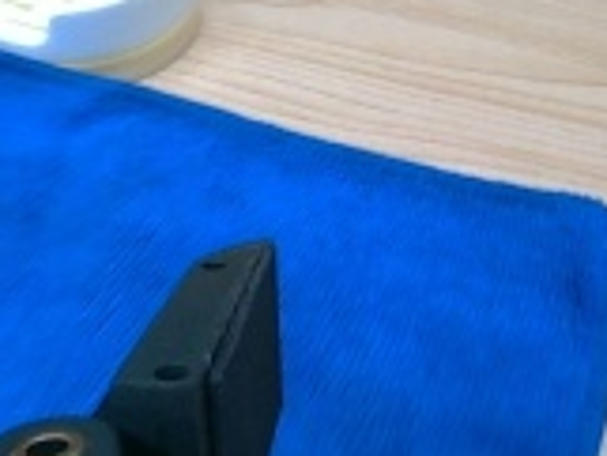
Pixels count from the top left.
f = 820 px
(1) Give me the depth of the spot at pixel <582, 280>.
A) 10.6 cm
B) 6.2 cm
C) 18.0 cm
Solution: C) 18.0 cm
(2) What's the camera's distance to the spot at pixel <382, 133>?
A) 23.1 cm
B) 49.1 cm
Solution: A) 23.1 cm
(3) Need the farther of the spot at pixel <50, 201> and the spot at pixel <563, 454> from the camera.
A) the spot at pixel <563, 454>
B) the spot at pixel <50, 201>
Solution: B) the spot at pixel <50, 201>
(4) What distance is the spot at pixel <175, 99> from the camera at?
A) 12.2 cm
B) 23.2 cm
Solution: B) 23.2 cm
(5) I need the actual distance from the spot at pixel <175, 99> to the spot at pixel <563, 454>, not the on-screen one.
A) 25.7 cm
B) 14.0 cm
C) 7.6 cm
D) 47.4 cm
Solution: B) 14.0 cm
